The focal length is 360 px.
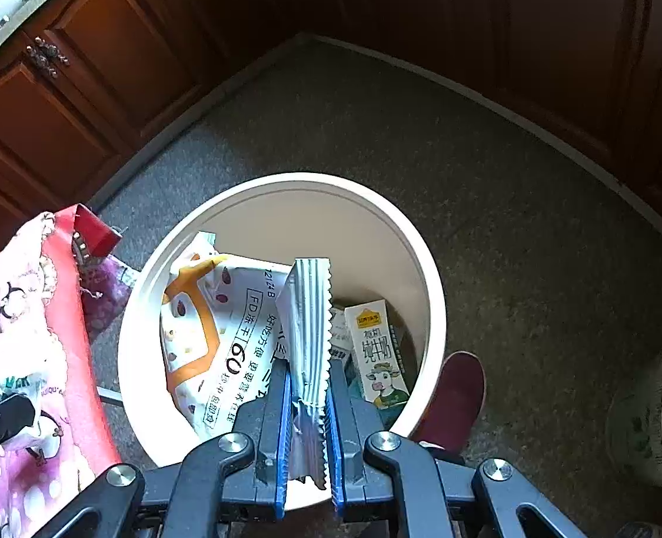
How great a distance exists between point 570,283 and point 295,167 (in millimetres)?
743

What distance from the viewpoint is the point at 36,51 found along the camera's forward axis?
67.6 cm

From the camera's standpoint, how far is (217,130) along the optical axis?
1165 mm

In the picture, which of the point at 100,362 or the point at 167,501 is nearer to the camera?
the point at 167,501

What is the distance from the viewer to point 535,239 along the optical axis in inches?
26.59

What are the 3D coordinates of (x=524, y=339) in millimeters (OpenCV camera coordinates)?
(361, 127, 599)

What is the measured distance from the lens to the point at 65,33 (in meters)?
0.707

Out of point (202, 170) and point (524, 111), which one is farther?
point (202, 170)

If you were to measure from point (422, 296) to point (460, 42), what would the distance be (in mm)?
781

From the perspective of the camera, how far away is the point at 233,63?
116.3 cm

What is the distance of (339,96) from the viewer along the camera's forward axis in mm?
1052

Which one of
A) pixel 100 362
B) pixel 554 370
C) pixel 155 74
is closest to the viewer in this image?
pixel 554 370

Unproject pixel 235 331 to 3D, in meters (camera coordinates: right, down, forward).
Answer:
(-0.041, 0.027, 0.151)

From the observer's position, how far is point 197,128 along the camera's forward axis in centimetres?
121.7

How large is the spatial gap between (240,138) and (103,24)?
62.2 cm

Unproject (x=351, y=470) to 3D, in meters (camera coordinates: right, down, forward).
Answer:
(0.005, 0.046, 0.074)

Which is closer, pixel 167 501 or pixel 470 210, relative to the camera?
pixel 167 501

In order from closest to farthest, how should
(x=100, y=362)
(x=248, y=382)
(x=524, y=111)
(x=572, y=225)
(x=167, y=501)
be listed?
(x=167, y=501)
(x=248, y=382)
(x=572, y=225)
(x=524, y=111)
(x=100, y=362)

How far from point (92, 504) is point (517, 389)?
0.662m

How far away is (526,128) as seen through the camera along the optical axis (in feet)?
2.545

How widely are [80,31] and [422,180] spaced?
1106 mm

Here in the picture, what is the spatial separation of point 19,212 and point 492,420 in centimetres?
153.2

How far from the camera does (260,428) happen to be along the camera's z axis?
88 millimetres
